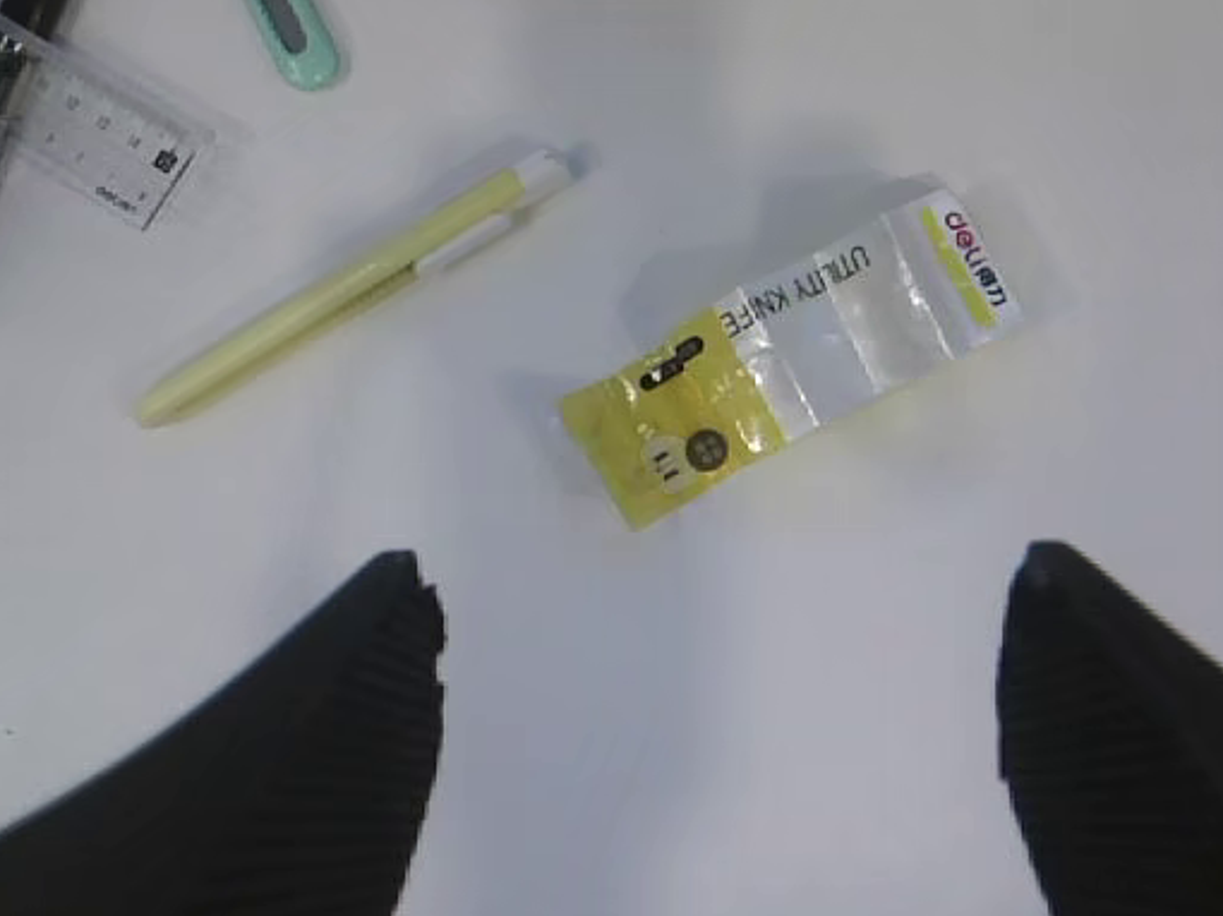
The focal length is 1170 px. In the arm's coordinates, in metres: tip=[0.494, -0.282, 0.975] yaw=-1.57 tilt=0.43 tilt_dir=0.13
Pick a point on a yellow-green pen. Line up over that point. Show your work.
Yellow-green pen: pixel (502, 200)
Going straight down, the gripper lands at: (739, 440)
Gap right in the image ≈ -0.061 m
Gap up in the image ≈ 0.061 m
Image right, in the arm's axes = (cos(yaw), sin(yaw)) = (cos(-1.57), sin(-1.57)) = (0.001, -1.000)
Image up, in the arm's axes = (-sin(yaw), cos(yaw)) = (1.000, 0.001)
Move = gap right × image right + gap up × image up = -0.061 × (0.001, -1.000) + 0.061 × (1.000, 0.001) = (0.061, 0.061) m
Goal = tip + move = (0.494, -0.282) + (0.061, 0.061) = (0.555, -0.221) m
Distance to move = √(0.061² + 0.061²) = 0.086 m
Lined up to begin with (within 0.02 m)? 0.086 ≥ 0.02, so no
